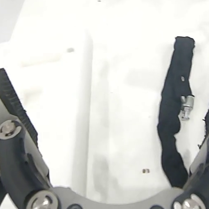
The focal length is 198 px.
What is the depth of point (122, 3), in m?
0.459
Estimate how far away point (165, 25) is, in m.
0.388
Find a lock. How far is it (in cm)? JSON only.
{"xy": [172, 102], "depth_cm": 27.8}
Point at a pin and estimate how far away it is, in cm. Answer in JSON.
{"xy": [189, 104], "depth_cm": 27.8}
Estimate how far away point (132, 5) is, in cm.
44.5
